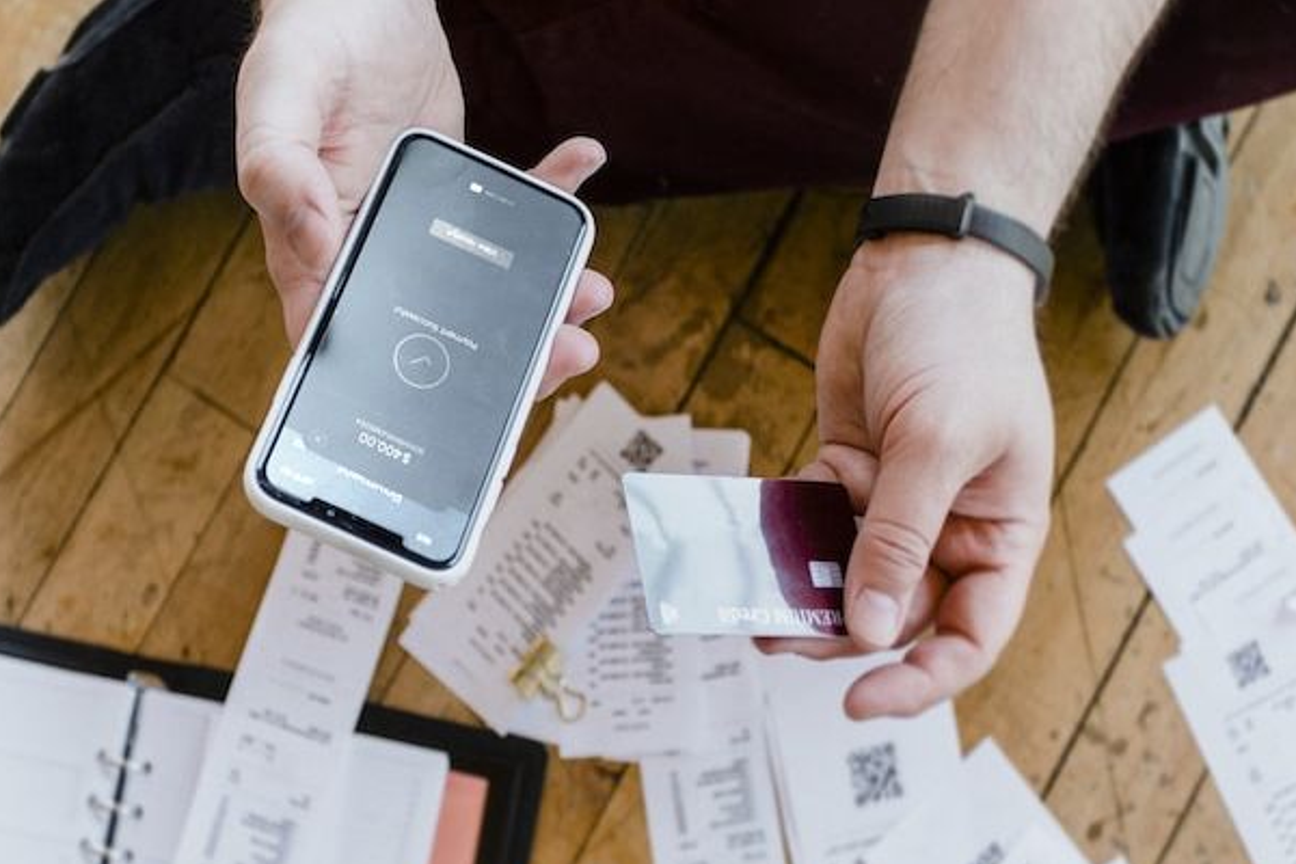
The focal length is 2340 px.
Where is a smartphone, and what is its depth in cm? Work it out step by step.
Position in the image: (420, 359)
Opposite edges: (346, 549), (497, 160)
Apparent size = √((497 - 346)² + (549 - 160)²) = 417 px
True size ≈ 14.3 cm
Distance from the camera = focal length · true size / apparent size = 2340 · 14.3 / 417 = 80.2 cm
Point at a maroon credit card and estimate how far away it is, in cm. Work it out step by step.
Position in the image: (741, 554)
Opposite edges: (631, 534), (845, 569)
Apparent size = √((845 - 631)² + (569 - 534)²) = 217 px
True size ≈ 7.7 cm
Distance from the camera = focal length · true size / apparent size = 2340 · 7.7 / 217 = 83.0 cm
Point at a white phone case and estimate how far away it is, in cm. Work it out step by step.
Position in the image: (510, 430)
Opposite edges: (342, 547), (519, 171)
Apparent size = √((519 - 342)² + (547 - 171)²) = 416 px
True size ≈ 14.0 cm
Distance from the camera = focal length · true size / apparent size = 2340 · 14.0 / 416 = 78.8 cm
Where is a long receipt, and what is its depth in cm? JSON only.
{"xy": [279, 767], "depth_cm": 102.4}
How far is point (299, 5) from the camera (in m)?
0.819
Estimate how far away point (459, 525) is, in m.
0.792
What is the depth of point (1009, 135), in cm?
87.1
